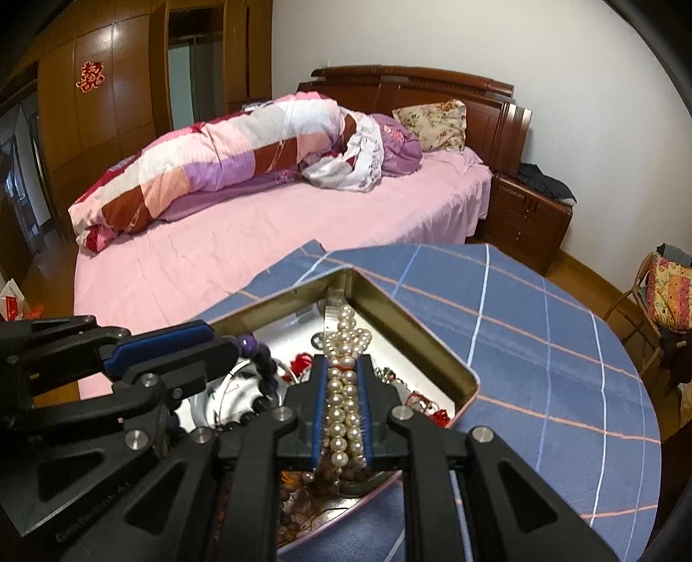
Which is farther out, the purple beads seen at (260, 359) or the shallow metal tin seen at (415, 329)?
the shallow metal tin
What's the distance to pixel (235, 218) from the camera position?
approximately 68.4 cm
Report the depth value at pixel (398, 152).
approximately 96.8 cm
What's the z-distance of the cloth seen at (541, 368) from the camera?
approximately 19.5 cm
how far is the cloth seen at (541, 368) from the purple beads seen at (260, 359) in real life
approximately 25.0 cm
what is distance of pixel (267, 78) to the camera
approximately 220.9 cm
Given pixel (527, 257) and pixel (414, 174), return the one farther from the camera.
pixel (527, 257)
